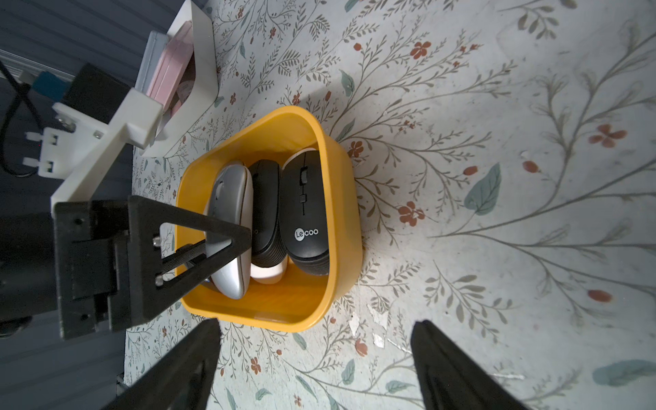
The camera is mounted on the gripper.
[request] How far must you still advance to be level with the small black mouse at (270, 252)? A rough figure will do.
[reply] 10 cm
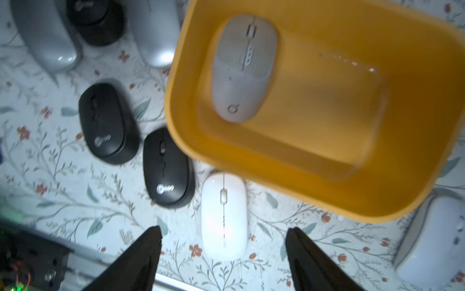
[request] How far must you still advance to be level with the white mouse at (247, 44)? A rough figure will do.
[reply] 13 cm
